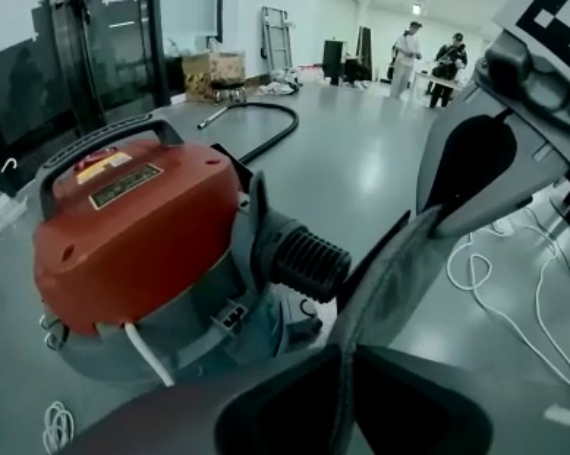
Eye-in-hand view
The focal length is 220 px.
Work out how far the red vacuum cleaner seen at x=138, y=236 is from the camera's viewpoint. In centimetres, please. around 13.2 centimetres
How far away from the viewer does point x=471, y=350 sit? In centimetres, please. around 39.6 centimetres
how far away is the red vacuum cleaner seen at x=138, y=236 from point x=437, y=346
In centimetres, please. around 62.6 centimetres
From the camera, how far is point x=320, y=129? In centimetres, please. around 151.5 centimetres
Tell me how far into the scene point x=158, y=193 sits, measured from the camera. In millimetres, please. around 148 millimetres
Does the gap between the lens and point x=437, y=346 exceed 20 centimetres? yes
